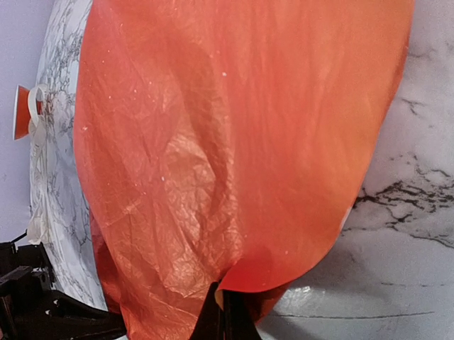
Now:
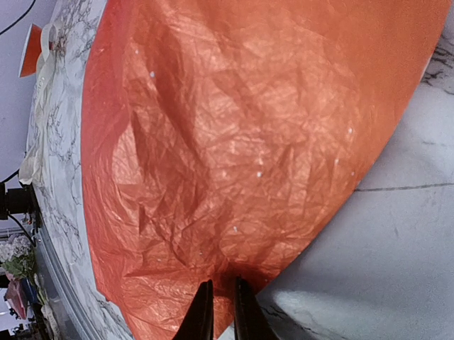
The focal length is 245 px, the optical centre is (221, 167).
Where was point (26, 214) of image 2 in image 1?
[39, 269]
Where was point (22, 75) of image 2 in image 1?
[16, 137]
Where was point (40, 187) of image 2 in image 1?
[49, 246]
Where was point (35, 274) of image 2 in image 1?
hidden
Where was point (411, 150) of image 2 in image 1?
[370, 290]
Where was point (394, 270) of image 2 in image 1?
out of view
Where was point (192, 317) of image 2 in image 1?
on the gripper
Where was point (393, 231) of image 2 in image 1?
out of view
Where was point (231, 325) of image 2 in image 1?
out of view
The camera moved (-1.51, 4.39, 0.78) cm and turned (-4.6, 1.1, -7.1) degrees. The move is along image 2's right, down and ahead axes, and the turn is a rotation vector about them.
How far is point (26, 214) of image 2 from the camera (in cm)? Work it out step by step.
Match in image 1: (39, 269)
Lens distortion: too large to triangulate
Estimated depth ≈ 44.5 cm
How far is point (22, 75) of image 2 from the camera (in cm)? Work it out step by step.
Match in image 1: (16, 137)
Lens distortion: too large to triangulate
Estimated depth ≈ 35.7 cm
